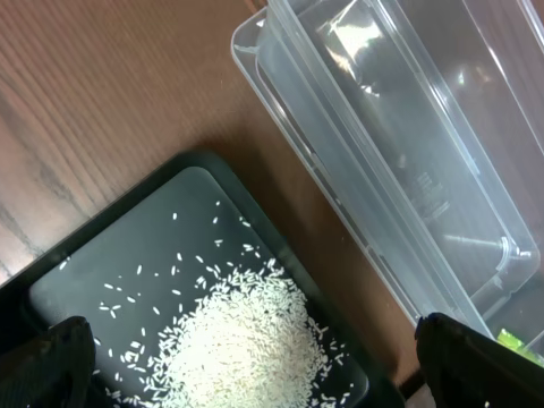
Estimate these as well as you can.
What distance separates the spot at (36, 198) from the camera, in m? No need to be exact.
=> 0.25 m
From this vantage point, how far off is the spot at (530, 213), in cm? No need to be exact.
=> 37 cm
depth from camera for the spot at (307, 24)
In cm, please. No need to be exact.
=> 30 cm
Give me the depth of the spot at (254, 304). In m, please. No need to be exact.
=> 0.30 m
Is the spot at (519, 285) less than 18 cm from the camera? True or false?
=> False
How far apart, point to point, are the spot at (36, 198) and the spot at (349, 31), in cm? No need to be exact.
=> 28 cm
